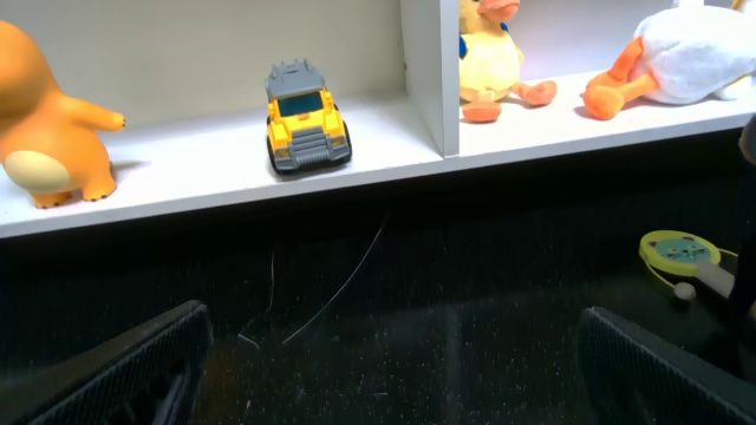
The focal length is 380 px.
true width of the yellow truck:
5.5 cm
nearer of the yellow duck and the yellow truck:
the yellow truck
